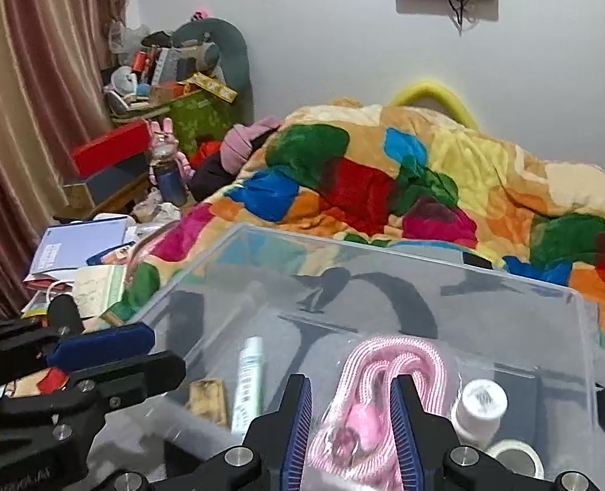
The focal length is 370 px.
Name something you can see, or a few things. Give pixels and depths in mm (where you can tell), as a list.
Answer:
- tape roll (518, 455): 146 mm
- white ointment tube (247, 384): 224 mm
- clear plastic box (585, 331)
- white bottle (482, 408): 151 mm
- bagged pink rope (384, 396)

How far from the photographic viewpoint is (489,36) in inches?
45.92

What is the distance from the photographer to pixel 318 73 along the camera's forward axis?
1.600m

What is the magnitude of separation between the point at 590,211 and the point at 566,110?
100.2cm

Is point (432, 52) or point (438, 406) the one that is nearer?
point (438, 406)

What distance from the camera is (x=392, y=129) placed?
710 millimetres

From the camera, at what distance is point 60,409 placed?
0.096 meters

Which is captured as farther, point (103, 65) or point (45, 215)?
point (103, 65)

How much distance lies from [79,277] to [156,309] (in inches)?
25.14

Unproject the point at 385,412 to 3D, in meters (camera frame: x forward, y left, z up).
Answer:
(0.187, -0.046, -0.093)

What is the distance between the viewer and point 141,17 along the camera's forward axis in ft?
5.674

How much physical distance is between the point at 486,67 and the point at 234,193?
121.3 centimetres

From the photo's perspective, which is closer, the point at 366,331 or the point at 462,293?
the point at 462,293

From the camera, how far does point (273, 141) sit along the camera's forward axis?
71.5 centimetres

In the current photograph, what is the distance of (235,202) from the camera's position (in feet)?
2.186

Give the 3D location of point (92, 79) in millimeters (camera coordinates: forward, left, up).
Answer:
(1536, 1093, 887)

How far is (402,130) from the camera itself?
28.16 inches

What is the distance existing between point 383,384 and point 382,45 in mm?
1554
